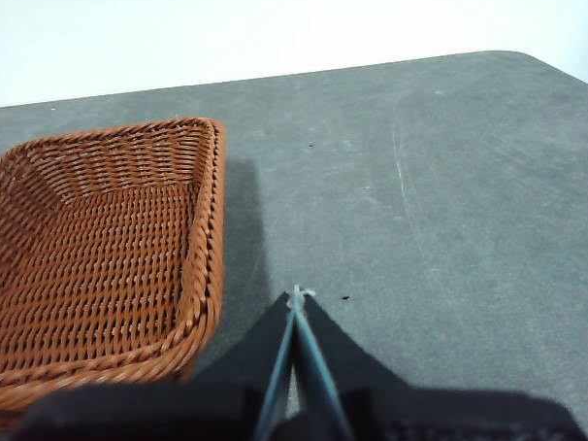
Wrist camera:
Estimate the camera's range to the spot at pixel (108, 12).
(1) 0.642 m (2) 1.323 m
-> 1
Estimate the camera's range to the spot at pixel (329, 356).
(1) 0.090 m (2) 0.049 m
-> 1
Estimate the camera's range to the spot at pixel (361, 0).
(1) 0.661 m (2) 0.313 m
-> 1
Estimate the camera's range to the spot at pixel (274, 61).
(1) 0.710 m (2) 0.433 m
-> 1
